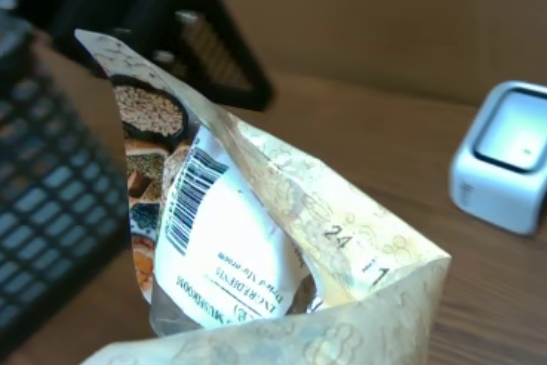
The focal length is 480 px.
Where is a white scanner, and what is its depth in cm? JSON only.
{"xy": [531, 117], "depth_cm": 45.8}
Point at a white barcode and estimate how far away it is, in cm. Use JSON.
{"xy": [205, 169], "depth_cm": 10.7}
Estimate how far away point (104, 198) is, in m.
0.586
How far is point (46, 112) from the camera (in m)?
0.500
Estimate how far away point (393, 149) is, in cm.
60.8
